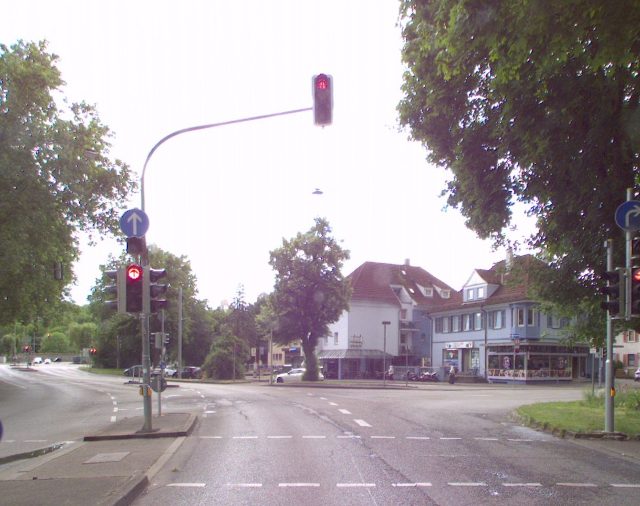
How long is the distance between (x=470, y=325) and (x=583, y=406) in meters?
30.1

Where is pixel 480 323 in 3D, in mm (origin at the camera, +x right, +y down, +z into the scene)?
(15252, 6603, 47921)

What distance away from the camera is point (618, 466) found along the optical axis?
712 cm

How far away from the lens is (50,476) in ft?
21.1

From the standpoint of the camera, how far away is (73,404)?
735 inches

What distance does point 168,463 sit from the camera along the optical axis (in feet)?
23.5

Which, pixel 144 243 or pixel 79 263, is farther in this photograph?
pixel 79 263

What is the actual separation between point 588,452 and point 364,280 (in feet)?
172

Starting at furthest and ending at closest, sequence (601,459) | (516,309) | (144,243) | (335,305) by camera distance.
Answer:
(516,309) > (335,305) > (144,243) > (601,459)

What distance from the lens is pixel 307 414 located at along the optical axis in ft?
46.8

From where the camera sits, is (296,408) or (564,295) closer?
(564,295)

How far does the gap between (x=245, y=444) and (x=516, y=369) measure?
38.8 metres

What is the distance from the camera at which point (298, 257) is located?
118 ft

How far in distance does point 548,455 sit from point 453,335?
44.2m

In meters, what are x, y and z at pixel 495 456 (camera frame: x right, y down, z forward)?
(2.92, 3.29, 7.89)

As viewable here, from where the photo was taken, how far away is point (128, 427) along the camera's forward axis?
1102cm

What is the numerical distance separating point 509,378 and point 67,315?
44728 millimetres

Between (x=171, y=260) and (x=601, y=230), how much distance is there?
65542mm

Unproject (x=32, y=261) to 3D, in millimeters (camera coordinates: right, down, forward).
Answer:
(-17679, 618, 32169)

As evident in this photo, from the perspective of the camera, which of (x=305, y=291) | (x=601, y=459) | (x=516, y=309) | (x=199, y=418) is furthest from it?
(x=516, y=309)

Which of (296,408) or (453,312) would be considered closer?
(296,408)

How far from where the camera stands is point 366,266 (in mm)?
63717

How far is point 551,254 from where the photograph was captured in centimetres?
1750
